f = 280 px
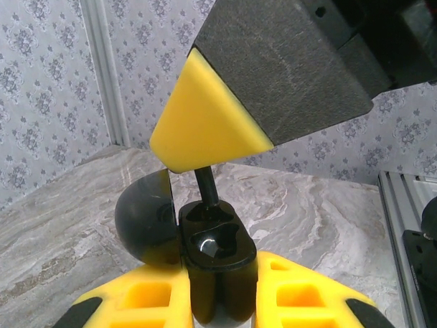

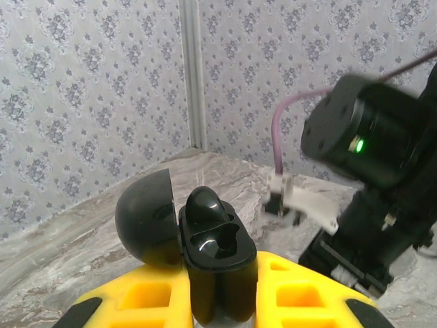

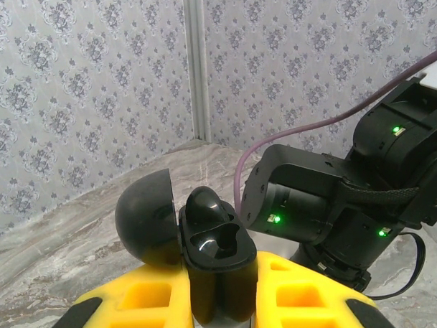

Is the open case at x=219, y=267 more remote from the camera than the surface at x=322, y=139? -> no
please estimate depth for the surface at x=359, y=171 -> 22.7 cm
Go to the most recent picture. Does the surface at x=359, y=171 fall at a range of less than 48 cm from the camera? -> yes
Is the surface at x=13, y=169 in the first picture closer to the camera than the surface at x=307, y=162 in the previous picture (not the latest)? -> yes
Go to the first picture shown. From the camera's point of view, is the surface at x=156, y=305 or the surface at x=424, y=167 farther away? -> the surface at x=424, y=167
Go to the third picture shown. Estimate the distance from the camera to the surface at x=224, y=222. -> 8.6 cm
